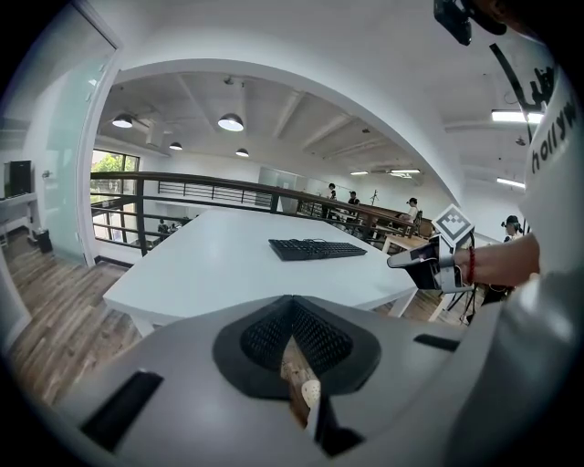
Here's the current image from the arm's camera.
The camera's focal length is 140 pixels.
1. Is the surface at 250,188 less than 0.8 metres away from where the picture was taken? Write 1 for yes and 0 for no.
0
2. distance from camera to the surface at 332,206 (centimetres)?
141.8
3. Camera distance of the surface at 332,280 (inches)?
13.7
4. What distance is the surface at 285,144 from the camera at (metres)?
6.003
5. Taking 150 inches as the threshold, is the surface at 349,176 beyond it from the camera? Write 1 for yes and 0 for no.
1
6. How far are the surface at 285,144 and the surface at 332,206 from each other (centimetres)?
604.3
